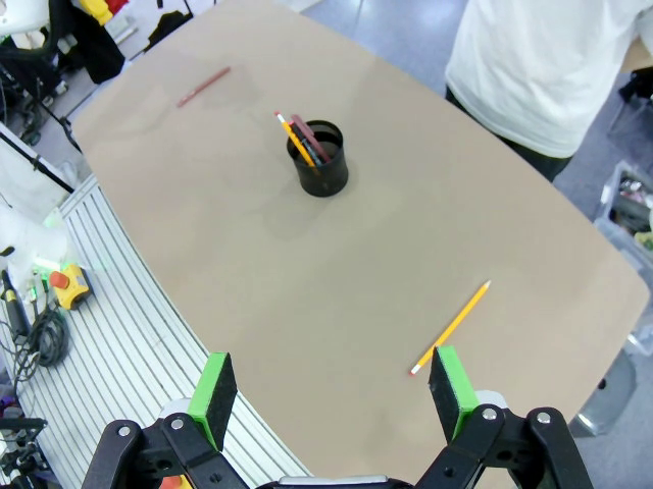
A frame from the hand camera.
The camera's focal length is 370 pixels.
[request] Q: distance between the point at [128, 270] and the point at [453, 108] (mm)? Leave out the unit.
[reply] 759
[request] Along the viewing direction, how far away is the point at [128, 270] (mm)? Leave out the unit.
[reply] 752
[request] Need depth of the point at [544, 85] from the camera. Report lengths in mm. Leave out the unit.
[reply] 561
